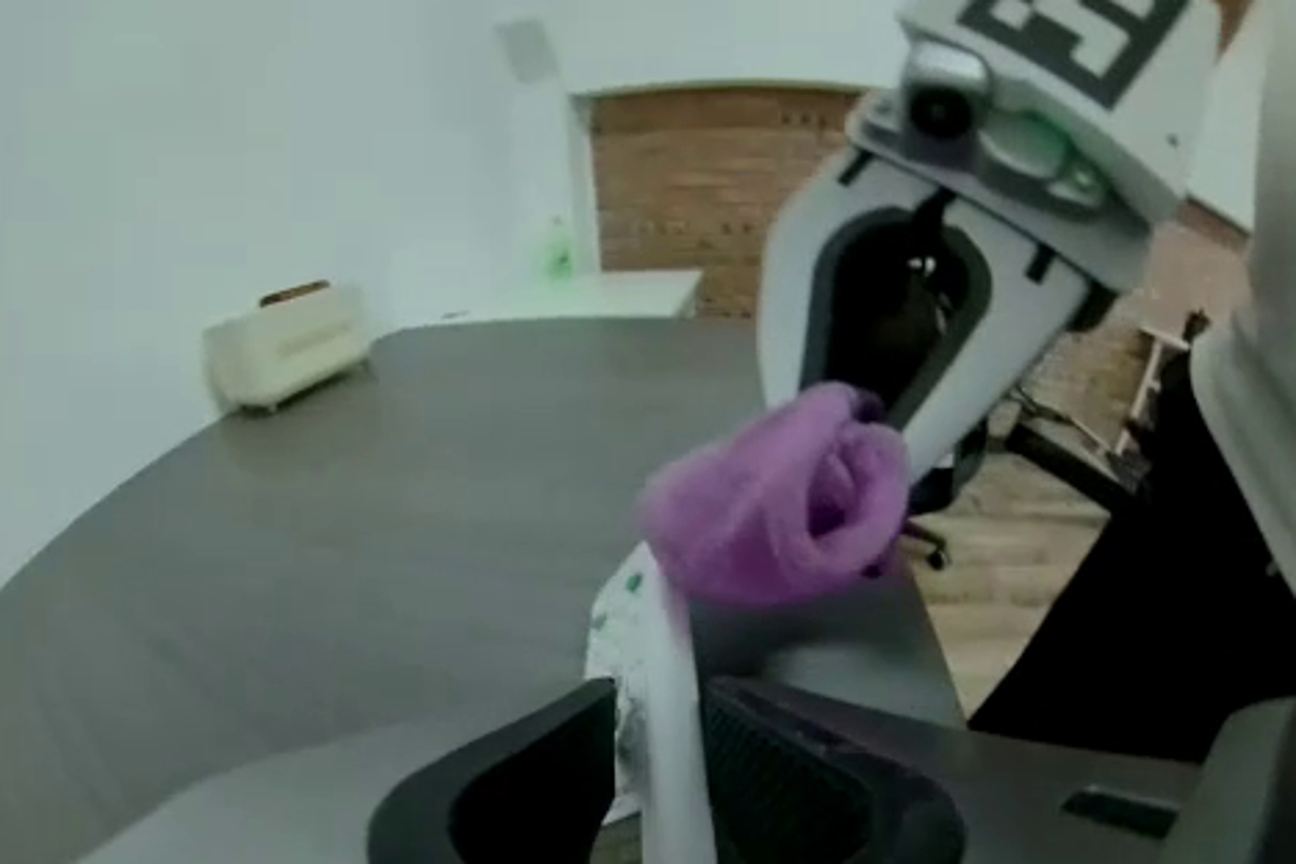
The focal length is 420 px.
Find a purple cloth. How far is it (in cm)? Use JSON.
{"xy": [776, 513], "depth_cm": 9.1}
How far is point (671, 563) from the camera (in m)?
0.110
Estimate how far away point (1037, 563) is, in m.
1.038
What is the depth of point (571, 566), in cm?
20.1
